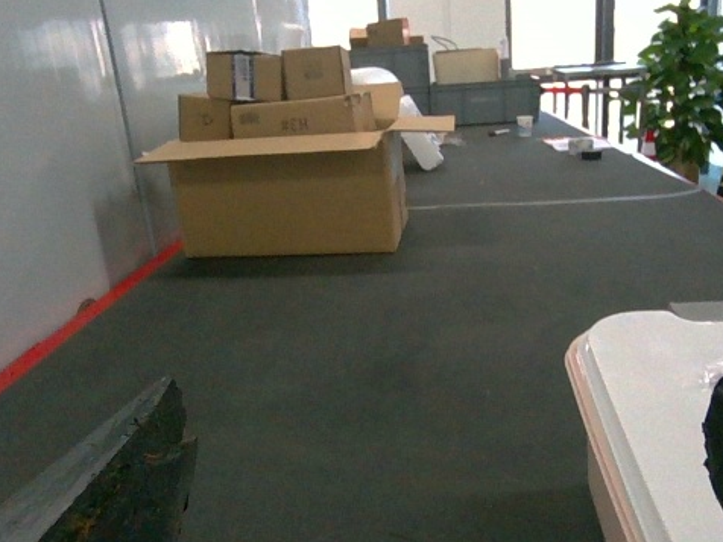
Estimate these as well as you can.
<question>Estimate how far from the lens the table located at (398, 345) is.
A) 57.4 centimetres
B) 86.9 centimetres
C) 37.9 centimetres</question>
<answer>B) 86.9 centimetres</answer>
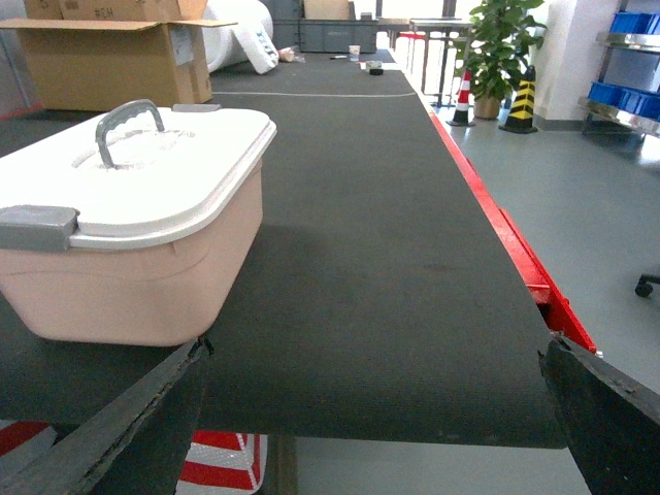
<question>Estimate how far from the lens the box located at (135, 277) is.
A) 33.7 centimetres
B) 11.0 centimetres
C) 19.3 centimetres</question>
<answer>A) 33.7 centimetres</answer>
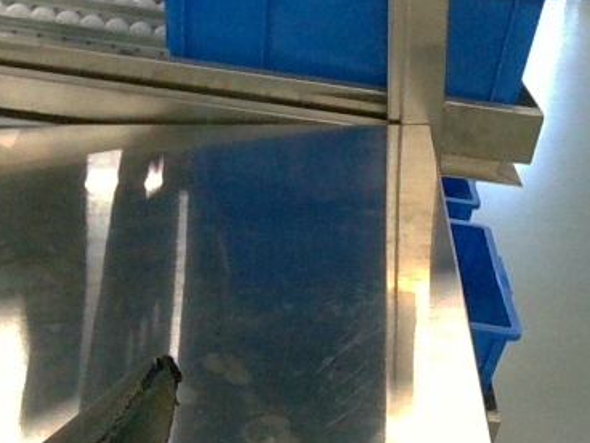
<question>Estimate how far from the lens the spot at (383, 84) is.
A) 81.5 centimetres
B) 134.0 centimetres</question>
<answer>A) 81.5 centimetres</answer>
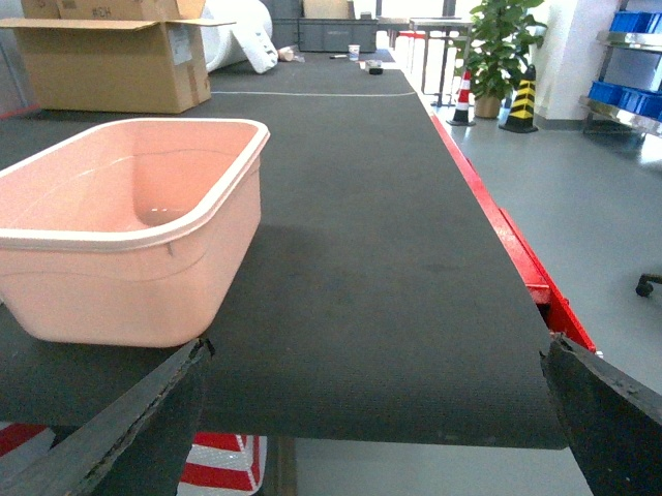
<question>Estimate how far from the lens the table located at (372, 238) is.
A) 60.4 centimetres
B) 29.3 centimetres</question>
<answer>A) 60.4 centimetres</answer>
